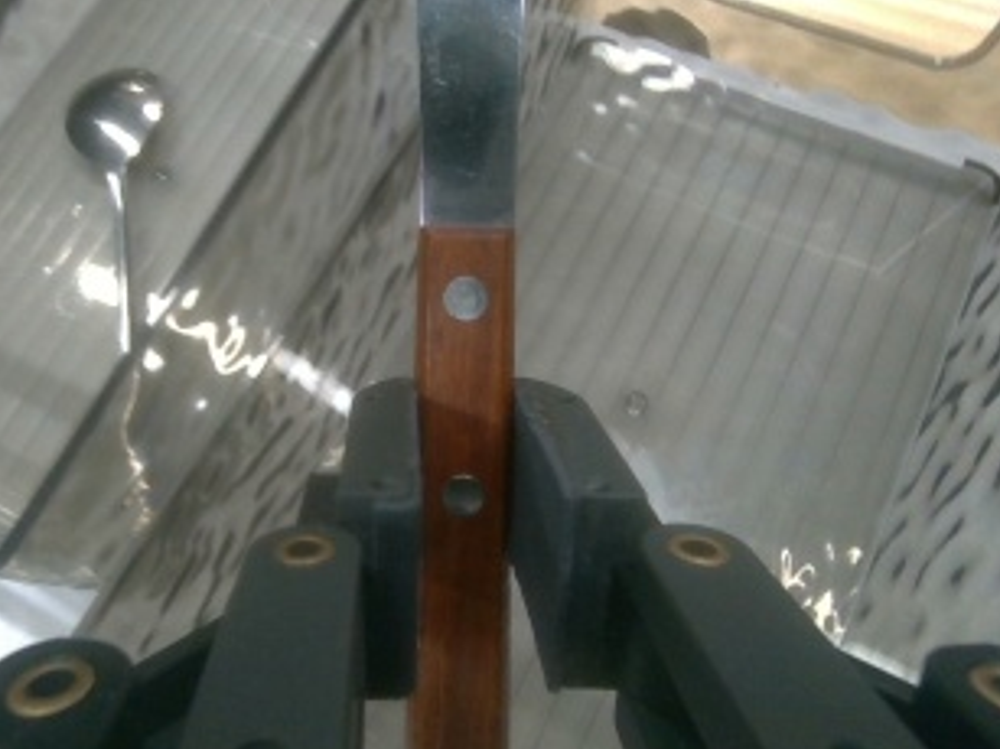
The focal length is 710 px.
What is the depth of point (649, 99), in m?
0.251
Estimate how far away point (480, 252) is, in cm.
7.9
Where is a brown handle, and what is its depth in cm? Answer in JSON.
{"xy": [464, 346], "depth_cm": 8.1}
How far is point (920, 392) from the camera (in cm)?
20.8
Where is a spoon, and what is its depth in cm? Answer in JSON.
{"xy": [115, 112], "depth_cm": 26.4}
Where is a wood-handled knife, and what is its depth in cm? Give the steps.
Location: (444, 721)
Edges: (418, 387), (509, 387)
Apparent size = 509 - 418 = 91 px
Real size: about 1.1 cm
Distance from the camera = focal length * real size / apparent size = 710 * 1.1 / 91 = 8.6 cm
